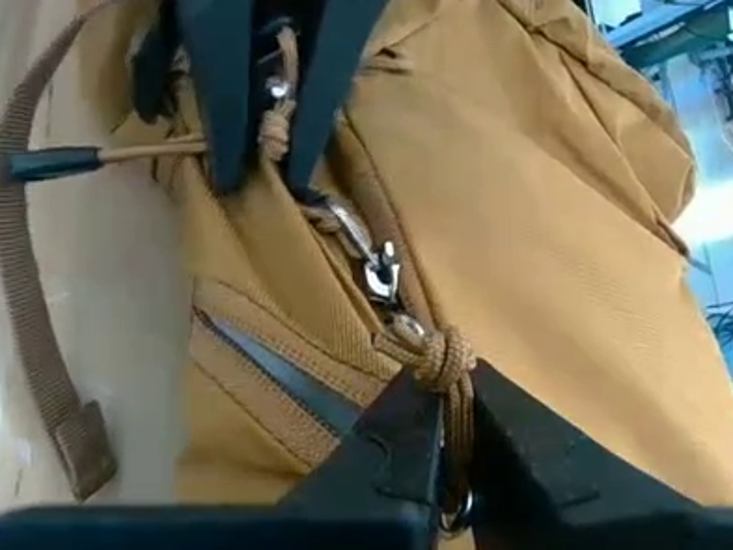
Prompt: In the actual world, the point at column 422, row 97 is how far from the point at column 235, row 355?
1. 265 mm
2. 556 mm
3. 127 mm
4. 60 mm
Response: 3

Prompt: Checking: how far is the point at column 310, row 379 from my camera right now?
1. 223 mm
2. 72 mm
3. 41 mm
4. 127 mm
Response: 4

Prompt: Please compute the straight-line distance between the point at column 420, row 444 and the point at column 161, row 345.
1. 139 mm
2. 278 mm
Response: 1

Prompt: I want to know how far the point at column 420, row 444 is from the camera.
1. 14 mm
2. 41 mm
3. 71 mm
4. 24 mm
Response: 3

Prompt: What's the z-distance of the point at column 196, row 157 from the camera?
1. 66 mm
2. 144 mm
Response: 2

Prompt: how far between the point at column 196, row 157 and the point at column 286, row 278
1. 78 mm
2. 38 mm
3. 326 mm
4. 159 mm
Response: 2

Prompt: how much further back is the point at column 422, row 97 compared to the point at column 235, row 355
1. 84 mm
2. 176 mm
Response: 1

